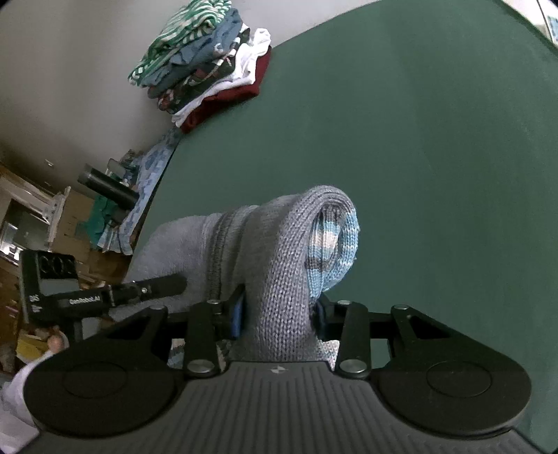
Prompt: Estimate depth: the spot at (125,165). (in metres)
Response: About 0.811 m

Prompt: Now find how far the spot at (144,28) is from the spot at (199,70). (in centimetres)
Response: About 34.0 cm

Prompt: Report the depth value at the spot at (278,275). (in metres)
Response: About 0.109 m

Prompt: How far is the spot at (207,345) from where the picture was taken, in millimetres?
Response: About 65 mm

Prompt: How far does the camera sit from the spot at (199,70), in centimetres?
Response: About 39.1 cm

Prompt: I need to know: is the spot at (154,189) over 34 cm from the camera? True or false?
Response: True

